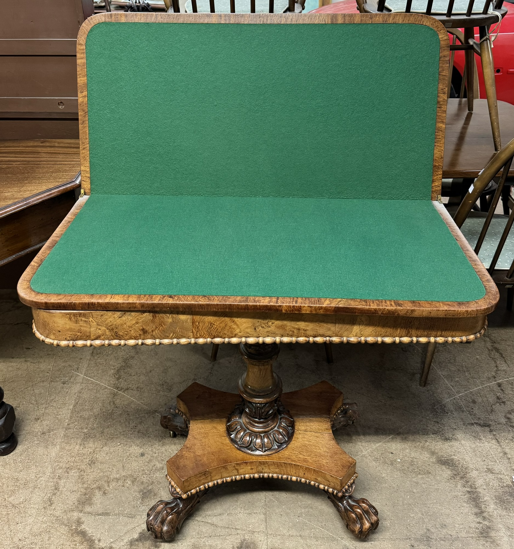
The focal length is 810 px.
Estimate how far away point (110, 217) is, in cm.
167.7
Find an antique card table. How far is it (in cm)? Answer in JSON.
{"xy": [260, 224], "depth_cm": 166.0}
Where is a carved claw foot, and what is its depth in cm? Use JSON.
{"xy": [170, 515], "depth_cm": 171.2}
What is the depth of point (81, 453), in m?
1.93
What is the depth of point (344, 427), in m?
2.01
